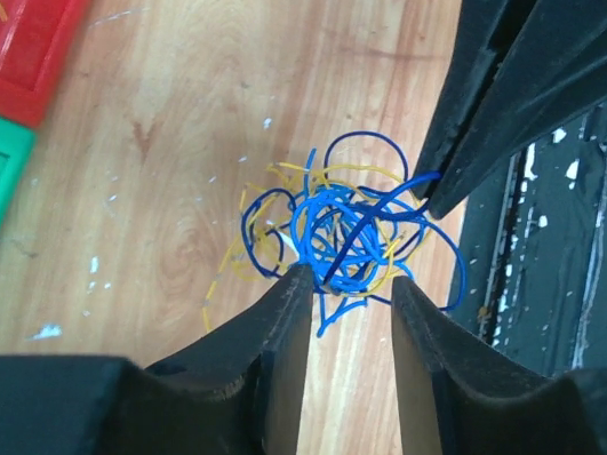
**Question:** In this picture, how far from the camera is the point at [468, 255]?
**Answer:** Around 0.322m.

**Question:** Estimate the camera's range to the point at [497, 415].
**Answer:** Somewhere near 0.045m.

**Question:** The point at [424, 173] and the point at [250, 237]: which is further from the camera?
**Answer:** Looks like the point at [250, 237].

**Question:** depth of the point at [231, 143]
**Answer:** The point at [231, 143] sits about 0.295m away.

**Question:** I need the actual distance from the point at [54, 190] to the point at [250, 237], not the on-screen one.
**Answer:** Estimated: 0.108m.

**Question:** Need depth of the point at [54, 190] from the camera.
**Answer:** The camera is 0.281m from the point at [54, 190].

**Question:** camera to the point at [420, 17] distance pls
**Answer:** It's about 0.314m away.

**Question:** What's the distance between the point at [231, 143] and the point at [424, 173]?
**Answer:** roughly 0.186m

